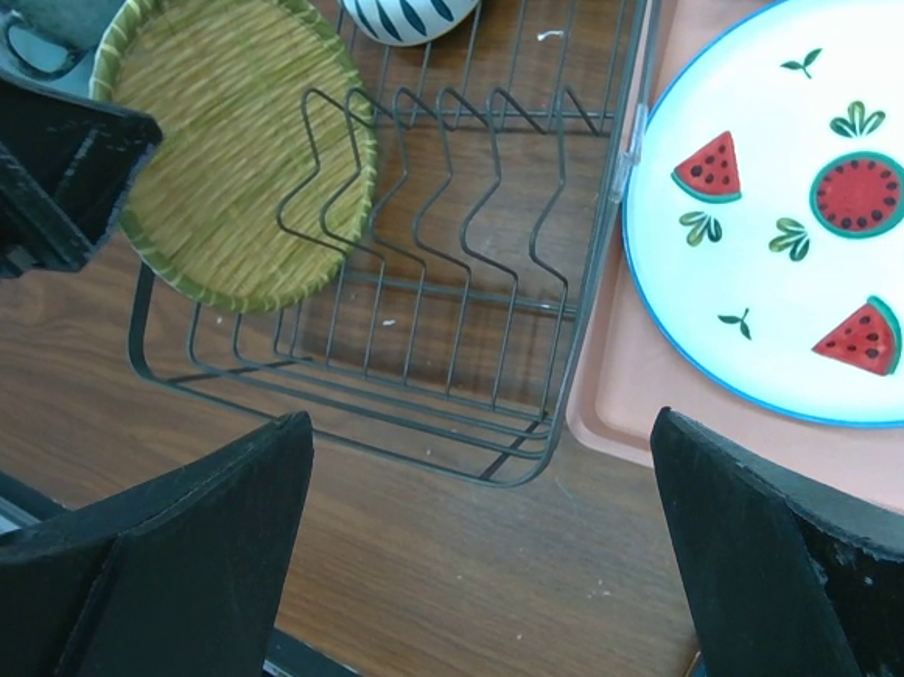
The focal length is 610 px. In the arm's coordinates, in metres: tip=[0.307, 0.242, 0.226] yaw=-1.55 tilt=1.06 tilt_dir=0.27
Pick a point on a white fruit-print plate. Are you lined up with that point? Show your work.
White fruit-print plate: pixel (795, 217)
Where the gripper would land if it went straight down: (628, 428)
Error right in the image ≈ 0.084 m
Error up in the image ≈ 0.100 m
Image right, in the arm's axes = (cos(yaw), sin(yaw)) = (cos(-1.55), sin(-1.55)) = (0.021, -1.000)
Image up, in the arm's axes = (-sin(yaw), cos(yaw)) = (1.000, 0.021)
Move = error right × image right + error up × image up = 0.084 × (0.021, -1.000) + 0.100 × (1.000, 0.021) = (0.102, -0.082) m
Goal = tip + move = (0.307, 0.242) + (0.102, -0.082) = (0.409, 0.160) m
Length of the move = √(0.102² + (-0.082)²) = 0.131 m
Lined up (within 0.02 m)? 0.131 ≥ 0.02, so no
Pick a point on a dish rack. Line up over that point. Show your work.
Dish rack: pixel (433, 357)
Where the gripper would land if it went straight down: (628, 428)
Error right in the image ≈ -0.125 m
Error up in the image ≈ 0.046 m
Image right, in the arm's axes = (cos(yaw), sin(yaw)) = (cos(-1.55), sin(-1.55)) = (0.021, -1.000)
Image up, in the arm's axes = (-sin(yaw), cos(yaw)) = (1.000, 0.021)
Move = error right × image right + error up × image up = -0.125 × (0.021, -1.000) + 0.046 × (1.000, 0.021) = (0.043, 0.126) m
Goal = tip + move = (0.307, 0.242) + (0.043, 0.126) = (0.350, 0.368) m
Length of the move = √(0.043² + 0.126²) = 0.133 m
Lined up before the move (within 0.02 m)? 0.133 ≥ 0.02, so no
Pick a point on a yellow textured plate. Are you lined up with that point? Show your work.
Yellow textured plate: pixel (215, 52)
Where the gripper would land if it went straight down: (628, 428)
Error right in the image ≈ -0.180 m
Error up in the image ≈ 0.190 m
Image right, in the arm's axes = (cos(yaw), sin(yaw)) = (cos(-1.55), sin(-1.55)) = (0.021, -1.000)
Image up, in the arm's axes = (-sin(yaw), cos(yaw)) = (1.000, 0.021)
Move = error right × image right + error up × image up = -0.180 × (0.021, -1.000) + 0.190 × (1.000, 0.021) = (0.186, 0.184) m
Goal = tip + move = (0.307, 0.242) + (0.186, 0.184) = (0.493, 0.426) m
Length of the move = √(0.186² + 0.184²) = 0.262 m
Lined up (within 0.02 m)? 0.262 ≥ 0.02, so no
